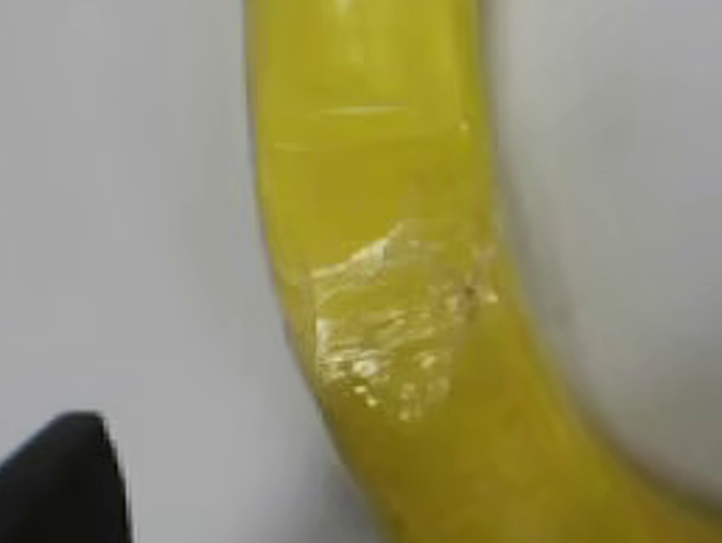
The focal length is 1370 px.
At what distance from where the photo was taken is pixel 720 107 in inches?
7.81

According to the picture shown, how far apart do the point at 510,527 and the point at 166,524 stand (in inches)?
2.50

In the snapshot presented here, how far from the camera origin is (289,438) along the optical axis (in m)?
0.22

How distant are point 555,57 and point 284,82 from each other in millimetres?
42

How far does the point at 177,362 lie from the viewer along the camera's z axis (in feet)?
0.72

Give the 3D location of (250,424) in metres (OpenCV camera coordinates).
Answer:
(-0.017, 0.024, 0.219)

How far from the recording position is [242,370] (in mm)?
218

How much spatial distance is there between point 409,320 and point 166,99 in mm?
54

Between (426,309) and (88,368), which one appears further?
(88,368)

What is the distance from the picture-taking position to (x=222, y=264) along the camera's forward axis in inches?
8.46

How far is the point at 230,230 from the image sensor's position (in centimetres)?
21.4

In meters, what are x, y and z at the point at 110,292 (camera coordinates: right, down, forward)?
(-0.038, 0.003, 0.219)

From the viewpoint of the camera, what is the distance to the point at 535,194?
205 millimetres

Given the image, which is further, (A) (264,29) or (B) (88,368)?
(B) (88,368)

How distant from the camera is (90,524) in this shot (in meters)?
0.11

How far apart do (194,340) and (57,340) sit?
0.02m

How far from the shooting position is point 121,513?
0.405 feet

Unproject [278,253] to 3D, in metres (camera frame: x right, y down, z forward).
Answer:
(-0.011, -0.003, 0.189)

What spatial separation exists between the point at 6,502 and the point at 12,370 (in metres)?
0.12
